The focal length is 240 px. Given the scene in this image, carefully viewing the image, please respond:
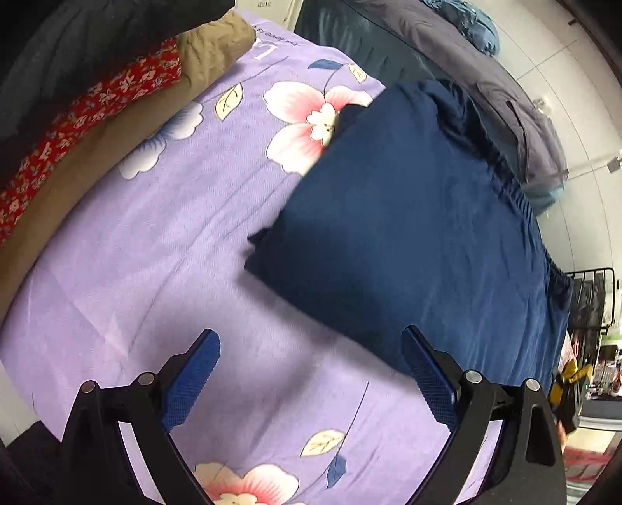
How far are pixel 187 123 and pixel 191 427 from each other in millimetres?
307

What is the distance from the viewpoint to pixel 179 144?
0.644ft

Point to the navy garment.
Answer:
(420, 233)

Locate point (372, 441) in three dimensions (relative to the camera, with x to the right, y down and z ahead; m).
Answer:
(0.072, 0.212, 0.217)

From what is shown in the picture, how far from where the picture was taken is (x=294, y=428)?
195mm

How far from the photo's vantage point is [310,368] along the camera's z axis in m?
0.208

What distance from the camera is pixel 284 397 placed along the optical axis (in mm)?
197

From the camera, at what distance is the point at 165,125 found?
192 mm

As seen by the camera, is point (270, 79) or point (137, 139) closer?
point (137, 139)

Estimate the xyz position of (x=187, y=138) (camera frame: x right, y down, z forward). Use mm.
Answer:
(-126, -125, 199)

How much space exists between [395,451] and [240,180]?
371 mm

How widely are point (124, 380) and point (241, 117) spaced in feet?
0.955

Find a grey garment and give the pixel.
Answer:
(505, 78)

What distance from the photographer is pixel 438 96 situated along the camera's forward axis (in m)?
0.183

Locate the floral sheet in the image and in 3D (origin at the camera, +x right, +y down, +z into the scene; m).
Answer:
(156, 253), at (-0.137, -0.007, 0.181)

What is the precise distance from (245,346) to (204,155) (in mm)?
185

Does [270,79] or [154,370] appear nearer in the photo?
[154,370]

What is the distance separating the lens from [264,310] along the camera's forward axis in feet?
0.666

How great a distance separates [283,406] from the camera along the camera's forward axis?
19.6 cm
